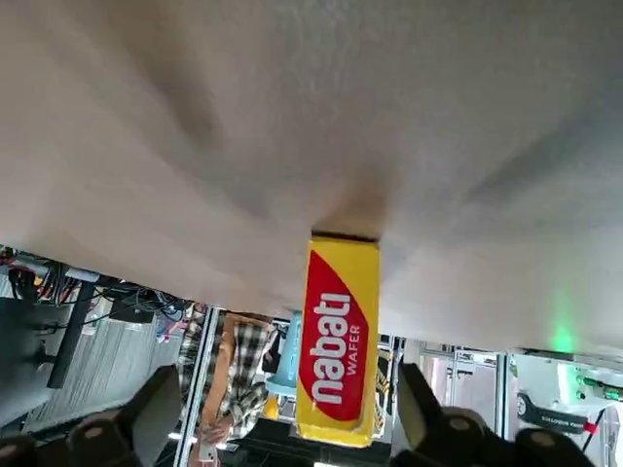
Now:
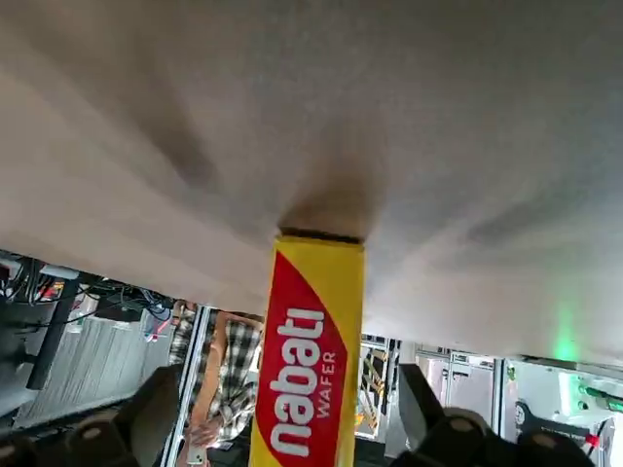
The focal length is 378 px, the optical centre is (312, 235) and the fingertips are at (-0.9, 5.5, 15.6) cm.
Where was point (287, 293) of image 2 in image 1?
[320, 281]
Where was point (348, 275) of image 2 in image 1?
[368, 266]
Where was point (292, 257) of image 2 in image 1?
[323, 253]
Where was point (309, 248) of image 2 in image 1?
[335, 246]
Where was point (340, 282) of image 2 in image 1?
[361, 272]
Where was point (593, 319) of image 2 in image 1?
[589, 306]
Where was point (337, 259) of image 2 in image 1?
[358, 254]
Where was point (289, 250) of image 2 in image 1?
[320, 248]
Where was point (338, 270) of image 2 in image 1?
[359, 263]
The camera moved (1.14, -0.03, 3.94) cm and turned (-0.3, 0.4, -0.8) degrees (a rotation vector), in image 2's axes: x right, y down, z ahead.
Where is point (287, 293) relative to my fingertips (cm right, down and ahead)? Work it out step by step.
Match in image 1: (320, 281)
Lens distortion: small
Without the rotation = (320, 281) rotated by (0.3, -0.4, 0.8) degrees = (317, 279)
Disparity in x = 317 - 287 = 30 px
Pixels from centre = 317 - 312 = 5 px
Depth = (focal length * move right - pixels from centre * move ahead) / disparity = (378 * 1.14 - 5 * 3.94) / 30 = (430.92 - 19.7) / 30 = 411.22 / 30 = 13.7 cm
Right of the camera = (x - centre x) * depth / focal length = (287 - 312) * 13.7 / 378 = -0.9 cm
Down from the camera = (y - centre y) * depth / focal length = (293 - 235) * 13.7 / 378 = 2.1 cm
Offset = (right, down, depth) - fingertips = (-0.9, 2.1, 13.7) - (-0.9, 5.5, 15.6) = (0.0, -3.4, -1.9) cm
Between the fingers? no
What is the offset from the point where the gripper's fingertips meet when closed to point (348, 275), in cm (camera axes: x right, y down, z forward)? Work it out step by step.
Match in image 1: (368, 266)
Lens distortion: small
Without the rotation = (368, 266) rotated by (0.3, -0.4, 0.8) degrees = (365, 265)
Disparity in x = 365 - 348 = 17 px
Pixels from centre = 365 - 312 = 53 px
Depth = (focal length * move right - pixels from centre * move ahead) / disparity = (378 * 1.14 - 53 * 3.94) / 17 = (430.92 - 208.82) / 17 = 222.1 / 17 = 13.1 cm
Right of the camera = (x - centre x) * depth / focal length = (348 - 312) * 13.1 / 378 = 1.2 cm
Down from the camera = (y - centre y) * depth / focal length = (275 - 235) * 13.1 / 378 = 1.4 cm
Offset = (right, down, depth) - fingertips = (1.2, 1.4, 13.1) - (-0.9, 5.5, 15.6) = (2.1, -4.1, -2.5) cm
Between the fingers? no
